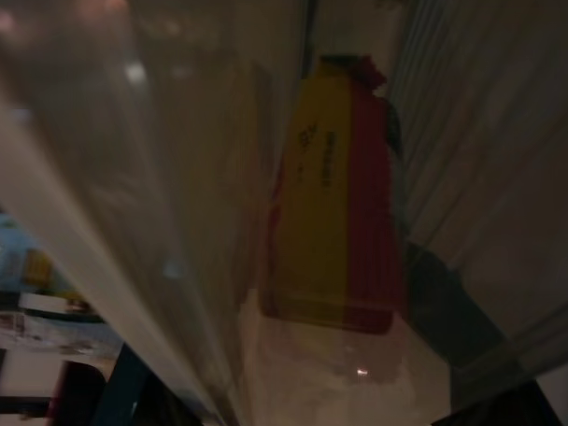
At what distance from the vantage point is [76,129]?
0.243 ft

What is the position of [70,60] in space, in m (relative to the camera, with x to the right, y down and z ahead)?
(-0.044, -0.031, 0.075)

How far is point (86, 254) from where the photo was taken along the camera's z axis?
0.114 m

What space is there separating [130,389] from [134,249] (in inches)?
1.13

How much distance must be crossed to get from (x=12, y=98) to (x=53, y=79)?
0.037 feet

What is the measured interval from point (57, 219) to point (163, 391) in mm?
64

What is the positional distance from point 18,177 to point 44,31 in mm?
49

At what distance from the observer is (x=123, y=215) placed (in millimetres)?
82

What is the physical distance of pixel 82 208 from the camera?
2.74 inches

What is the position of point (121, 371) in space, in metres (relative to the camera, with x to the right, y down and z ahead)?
(-0.035, 0.035, 0.080)

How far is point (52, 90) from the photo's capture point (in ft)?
0.228

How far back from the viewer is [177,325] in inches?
3.83

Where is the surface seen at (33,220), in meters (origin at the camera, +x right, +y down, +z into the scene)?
(-0.074, 0.002, 0.108)

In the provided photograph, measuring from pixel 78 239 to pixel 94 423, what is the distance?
0.054 meters

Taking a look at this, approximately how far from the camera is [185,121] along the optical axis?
11.8cm

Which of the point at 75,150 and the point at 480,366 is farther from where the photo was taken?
the point at 480,366

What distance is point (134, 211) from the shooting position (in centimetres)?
8.6

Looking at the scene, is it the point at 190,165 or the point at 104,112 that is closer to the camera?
the point at 104,112

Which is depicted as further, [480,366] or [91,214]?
[480,366]

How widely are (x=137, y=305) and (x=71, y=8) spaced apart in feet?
0.218

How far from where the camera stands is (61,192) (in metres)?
0.069
